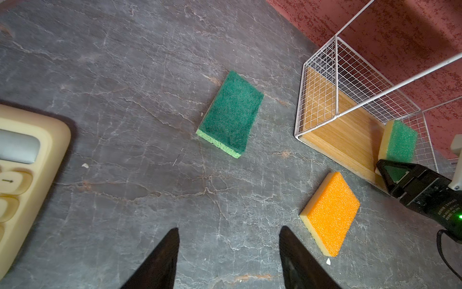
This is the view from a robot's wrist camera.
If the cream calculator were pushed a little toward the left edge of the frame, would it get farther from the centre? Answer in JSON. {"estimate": "yes"}
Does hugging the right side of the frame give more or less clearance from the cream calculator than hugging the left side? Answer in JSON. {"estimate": "more"}
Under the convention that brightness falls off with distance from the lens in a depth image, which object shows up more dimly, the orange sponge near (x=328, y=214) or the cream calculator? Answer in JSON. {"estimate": "the orange sponge"}
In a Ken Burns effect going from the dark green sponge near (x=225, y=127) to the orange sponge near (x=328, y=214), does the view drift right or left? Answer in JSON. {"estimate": "right"}
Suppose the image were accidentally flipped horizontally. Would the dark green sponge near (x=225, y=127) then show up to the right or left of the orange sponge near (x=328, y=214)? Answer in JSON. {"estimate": "right"}
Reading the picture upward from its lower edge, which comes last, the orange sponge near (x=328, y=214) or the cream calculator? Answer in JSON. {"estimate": "the cream calculator"}
